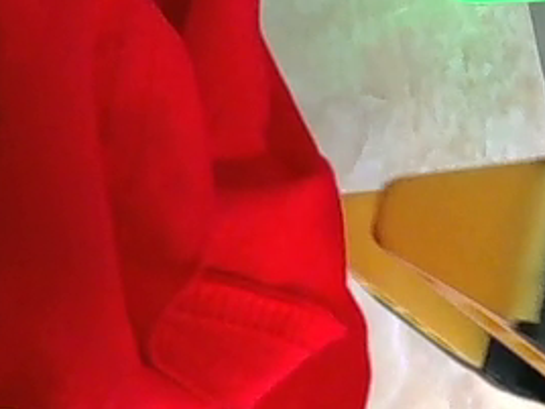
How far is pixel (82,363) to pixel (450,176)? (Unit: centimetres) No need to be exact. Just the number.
9
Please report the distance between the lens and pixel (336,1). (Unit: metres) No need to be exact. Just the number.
0.35
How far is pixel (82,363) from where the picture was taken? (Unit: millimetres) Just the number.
114
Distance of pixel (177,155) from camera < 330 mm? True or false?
True.
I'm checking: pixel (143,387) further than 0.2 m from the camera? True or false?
False.
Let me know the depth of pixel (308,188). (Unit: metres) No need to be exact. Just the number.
0.16
